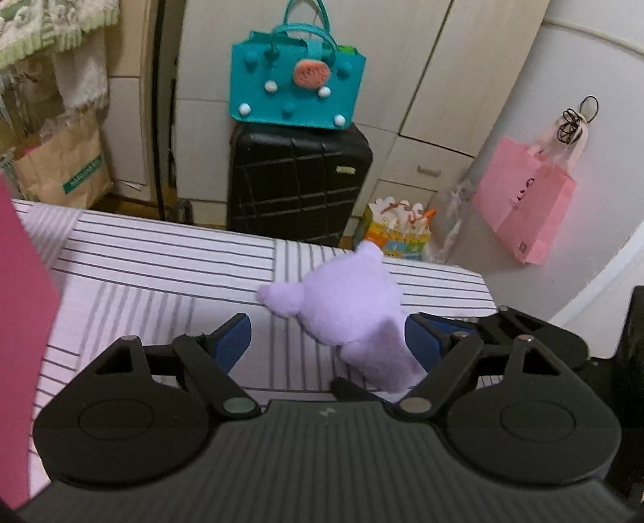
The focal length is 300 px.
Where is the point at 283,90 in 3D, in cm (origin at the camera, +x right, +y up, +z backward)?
(-9.1, 35.0, -59.9)

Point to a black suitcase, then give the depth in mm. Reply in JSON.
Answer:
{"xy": [294, 185], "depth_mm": 731}

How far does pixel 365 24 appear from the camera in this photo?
634 mm

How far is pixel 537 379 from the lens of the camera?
58mm

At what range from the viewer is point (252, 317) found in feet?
0.63

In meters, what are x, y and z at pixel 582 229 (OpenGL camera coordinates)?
(0.632, 0.045, -0.535)

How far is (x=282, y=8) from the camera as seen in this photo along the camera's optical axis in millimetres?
576

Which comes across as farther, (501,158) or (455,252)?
(455,252)

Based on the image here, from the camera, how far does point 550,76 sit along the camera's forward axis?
0.63 m

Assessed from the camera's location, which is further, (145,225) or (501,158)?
(501,158)

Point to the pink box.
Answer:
(24, 306)

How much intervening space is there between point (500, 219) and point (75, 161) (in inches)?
50.16

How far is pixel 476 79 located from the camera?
0.76 m

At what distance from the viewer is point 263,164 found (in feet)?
2.22

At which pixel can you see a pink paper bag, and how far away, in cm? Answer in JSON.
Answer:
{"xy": [523, 201], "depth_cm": 68.0}

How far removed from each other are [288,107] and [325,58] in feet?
0.47

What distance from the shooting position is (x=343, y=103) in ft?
2.13

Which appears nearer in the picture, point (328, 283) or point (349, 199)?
point (328, 283)

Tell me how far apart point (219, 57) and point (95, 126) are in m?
0.47

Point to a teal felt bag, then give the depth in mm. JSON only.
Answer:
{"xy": [296, 89], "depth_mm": 602}

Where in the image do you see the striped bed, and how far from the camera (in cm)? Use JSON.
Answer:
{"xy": [161, 282], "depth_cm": 18.8}

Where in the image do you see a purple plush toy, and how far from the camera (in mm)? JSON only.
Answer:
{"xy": [346, 310], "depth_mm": 180}

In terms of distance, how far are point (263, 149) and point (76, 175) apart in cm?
61.1
